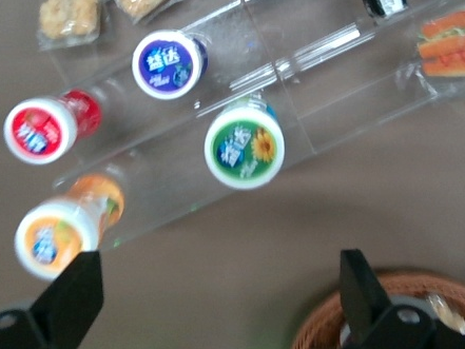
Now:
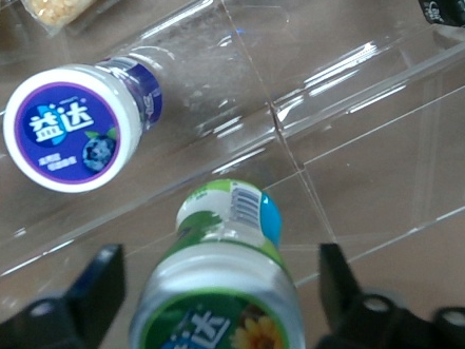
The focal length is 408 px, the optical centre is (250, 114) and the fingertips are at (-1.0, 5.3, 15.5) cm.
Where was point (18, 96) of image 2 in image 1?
[142, 46]
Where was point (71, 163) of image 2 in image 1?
[166, 83]
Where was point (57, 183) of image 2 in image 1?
[158, 93]
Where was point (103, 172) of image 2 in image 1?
[183, 87]
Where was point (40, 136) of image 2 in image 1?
[151, 67]
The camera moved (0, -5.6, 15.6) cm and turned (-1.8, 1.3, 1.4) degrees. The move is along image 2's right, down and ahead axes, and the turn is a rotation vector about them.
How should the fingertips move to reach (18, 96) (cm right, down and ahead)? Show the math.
Match in image 1: (142, 46)
Lens distortion: small
With the camera's turn undone = (142, 46) rotated by (1.8, -1.3, -1.4) degrees = (130, 35)
Shift in x = 130 − 18 = 112 px
Pixels from centre = 130 − 250 = -120 px
Depth = (focal length × move right − pixels from centre × move ahead) ÷ shift = (408 × 0 − (-120) × 15.6) ÷ 112 = (0 − (-1872)) ÷ 112 = 1872 ÷ 112 = 16.7 cm
Right of the camera = (x − centre x) × depth ÷ focal length = (18 − 250) × 16.7 ÷ 408 = -9.5 cm
Down from the camera = (y − centre y) × depth ÷ focal length = (96 − 114) × 16.7 ÷ 408 = -0.7 cm
Offset = (right, down, depth) − fingertips = (-9.5, -0.7, 16.7) − (-1.0, 5.3, 15.5) = (-8.5, -6.0, 1.2) cm
Between the fingers? no
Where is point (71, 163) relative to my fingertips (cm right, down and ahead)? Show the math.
Match in image 1: (166, 83)
Lens distortion: small
With the camera's turn undone = (166, 83) rotated by (1.8, -1.3, -1.4) degrees = (155, 72)
Shift in y = 72 − 163 = -91 px
Pixels from centre = 72 − 114 = -42 px
Depth = (focal length × move down − pixels from centre × move ahead) ÷ shift = (408 × (-5.6) − (-42) × 15.6) ÷ (-91) = (-2284.8 − (-655.2)) ÷ (-91) = -1629.6 ÷ (-91) = 17.9 cm
Right of the camera = (x − centre x) × depth ÷ focal length = (71 − 250) × 17.9 ÷ 408 = -7.9 cm
Down from the camera = (y − centre y) × depth ÷ focal length = (163 − 114) × 17.9 ÷ 408 = 2.1 cm
Offset = (right, down, depth) − fingertips = (-7.9, 2.1, 17.9) − (-1.0, 5.3, 15.5) = (-6.9, -3.2, 2.4) cm
Between the fingers? no
